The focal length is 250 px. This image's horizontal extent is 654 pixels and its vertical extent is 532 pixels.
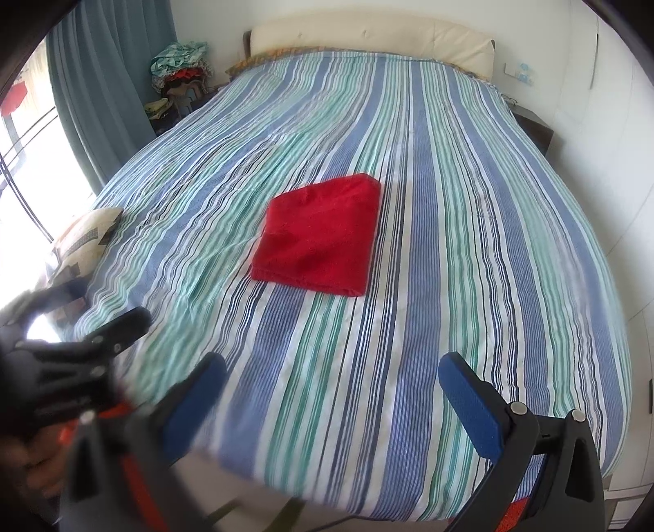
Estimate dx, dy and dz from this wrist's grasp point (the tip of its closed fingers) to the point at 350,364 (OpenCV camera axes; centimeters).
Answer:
(2.3, 6.8, 17.8)

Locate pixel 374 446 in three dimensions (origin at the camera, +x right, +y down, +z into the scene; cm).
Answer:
(5.1, 19.2, 24.5)

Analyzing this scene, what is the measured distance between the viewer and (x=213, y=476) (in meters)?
0.223

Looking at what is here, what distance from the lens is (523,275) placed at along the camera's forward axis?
1.170 feet

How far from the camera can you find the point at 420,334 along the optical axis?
321 mm

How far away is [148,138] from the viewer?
1236 millimetres

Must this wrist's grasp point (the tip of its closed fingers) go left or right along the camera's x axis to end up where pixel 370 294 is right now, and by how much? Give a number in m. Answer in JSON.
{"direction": "right", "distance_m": 0.056}

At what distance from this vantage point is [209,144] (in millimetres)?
719

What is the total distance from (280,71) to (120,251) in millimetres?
1338

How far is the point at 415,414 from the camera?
0.264 meters

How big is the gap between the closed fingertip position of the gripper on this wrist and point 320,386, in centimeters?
18.9

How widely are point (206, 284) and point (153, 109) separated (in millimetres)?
1914

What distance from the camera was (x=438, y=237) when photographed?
0.410 metres

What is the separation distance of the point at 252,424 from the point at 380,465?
0.531ft

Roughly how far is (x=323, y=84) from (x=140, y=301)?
1271 millimetres

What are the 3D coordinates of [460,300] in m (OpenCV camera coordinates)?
(0.195, 0.030, 0.343)

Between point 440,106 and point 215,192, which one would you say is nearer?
point 215,192

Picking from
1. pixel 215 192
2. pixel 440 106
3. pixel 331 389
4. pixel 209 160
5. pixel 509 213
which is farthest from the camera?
pixel 440 106

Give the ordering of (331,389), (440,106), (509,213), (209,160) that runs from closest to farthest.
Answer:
(331,389)
(509,213)
(209,160)
(440,106)

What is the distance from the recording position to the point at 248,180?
1.786ft

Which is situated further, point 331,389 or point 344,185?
point 344,185

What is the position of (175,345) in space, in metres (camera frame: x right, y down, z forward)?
(-0.240, 0.099, 0.326)

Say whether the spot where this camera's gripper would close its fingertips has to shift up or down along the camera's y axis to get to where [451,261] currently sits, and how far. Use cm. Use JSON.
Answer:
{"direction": "up", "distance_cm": 6.9}

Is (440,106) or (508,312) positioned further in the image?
(440,106)

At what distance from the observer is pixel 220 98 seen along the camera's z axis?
3.426ft

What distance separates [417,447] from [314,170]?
1.855 ft

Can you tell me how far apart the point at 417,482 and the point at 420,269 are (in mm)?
304
